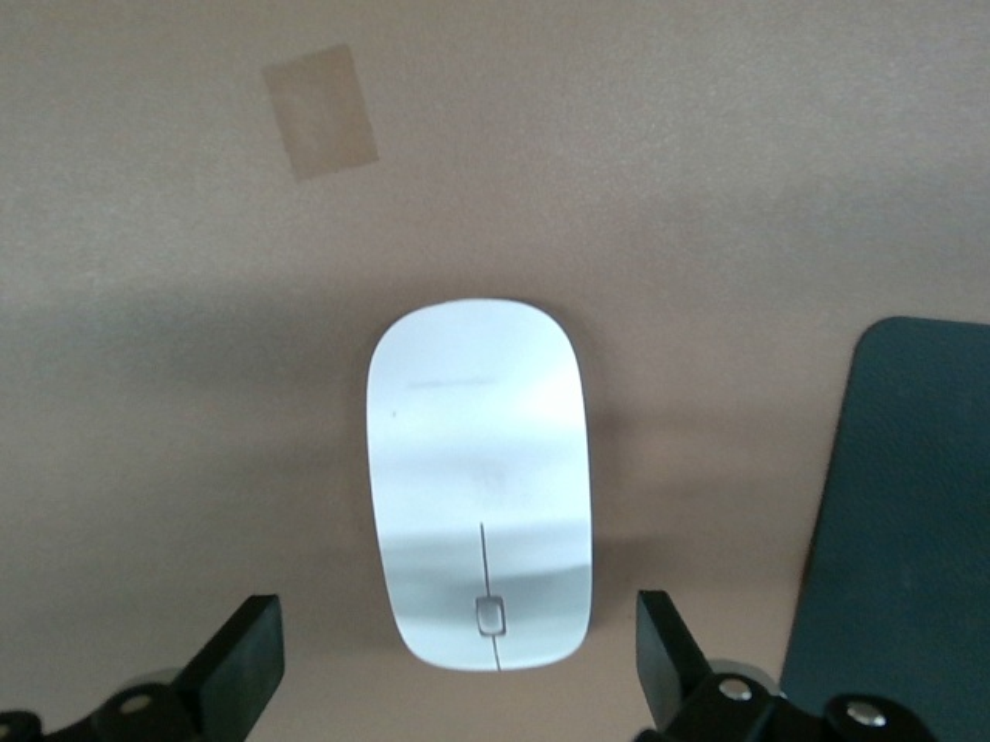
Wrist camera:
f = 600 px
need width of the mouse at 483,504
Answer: 5.8 cm
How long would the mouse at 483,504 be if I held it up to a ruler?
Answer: 10.7 cm
